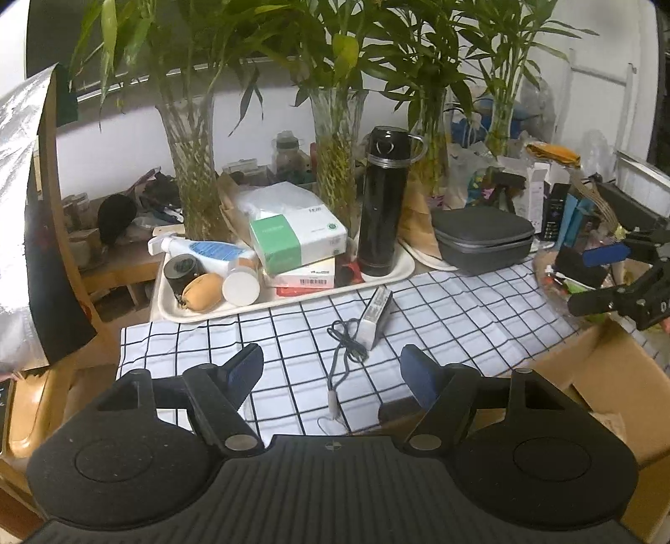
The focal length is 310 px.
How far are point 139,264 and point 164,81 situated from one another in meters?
0.472

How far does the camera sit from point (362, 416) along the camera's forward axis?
12.36 inches

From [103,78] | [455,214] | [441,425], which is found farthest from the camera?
[455,214]

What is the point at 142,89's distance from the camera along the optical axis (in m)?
0.726

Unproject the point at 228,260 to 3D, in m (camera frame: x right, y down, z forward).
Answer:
(-0.161, -0.028, 0.465)

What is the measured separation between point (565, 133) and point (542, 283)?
38.26 inches

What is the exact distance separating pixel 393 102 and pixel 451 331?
929 mm

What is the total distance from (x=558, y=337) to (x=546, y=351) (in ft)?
0.165

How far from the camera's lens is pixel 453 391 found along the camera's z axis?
0.083 m

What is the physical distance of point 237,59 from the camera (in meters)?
0.440

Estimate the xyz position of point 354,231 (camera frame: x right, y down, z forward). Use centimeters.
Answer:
(4.2, -9.1, 58.9)

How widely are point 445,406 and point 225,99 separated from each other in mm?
1060

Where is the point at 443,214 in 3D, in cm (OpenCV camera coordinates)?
(21.6, -12.5, 56.6)

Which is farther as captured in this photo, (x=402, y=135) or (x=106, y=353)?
(x=106, y=353)

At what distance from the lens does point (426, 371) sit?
11.0 cm

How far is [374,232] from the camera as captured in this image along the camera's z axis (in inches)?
18.82

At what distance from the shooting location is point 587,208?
0.500 metres

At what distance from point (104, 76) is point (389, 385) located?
543mm

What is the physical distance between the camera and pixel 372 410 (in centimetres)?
32.1

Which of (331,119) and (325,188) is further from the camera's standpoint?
(325,188)

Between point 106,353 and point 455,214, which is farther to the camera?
point 106,353

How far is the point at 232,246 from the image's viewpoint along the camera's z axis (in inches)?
19.65

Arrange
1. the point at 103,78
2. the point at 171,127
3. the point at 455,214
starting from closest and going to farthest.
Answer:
the point at 103,78
the point at 171,127
the point at 455,214
